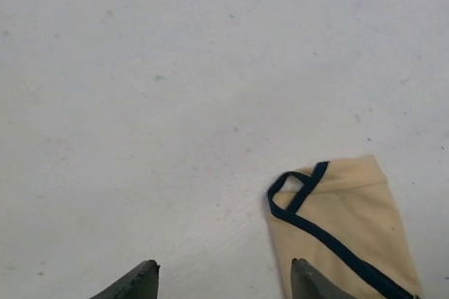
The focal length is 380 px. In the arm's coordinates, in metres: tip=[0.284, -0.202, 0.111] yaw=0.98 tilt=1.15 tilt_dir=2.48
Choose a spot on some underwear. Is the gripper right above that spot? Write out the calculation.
Underwear: at (347, 243)
Going straight down, the gripper lands at: (208, 286)
Gap right in the picture ≈ 0.098 m
Gap up in the picture ≈ 0.032 m
Picture right, in the arm's axes = (cos(yaw), sin(yaw)) = (cos(0.98), sin(0.98)) = (0.557, 0.830)
Picture up, in the arm's axes = (-sin(yaw), cos(yaw)) = (-0.830, 0.557)
Move = gap right × picture right + gap up × picture up = 0.098 × (0.557, 0.830) + 0.032 × (-0.830, 0.557) = (0.028, 0.099) m
Target = tip + move = (0.284, -0.202) + (0.028, 0.099) = (0.312, -0.103) m
Length of the move = √(0.028² + 0.099²) = 0.103 m
Lined up (within 0.02 m)? 0.103 ≥ 0.02, so no
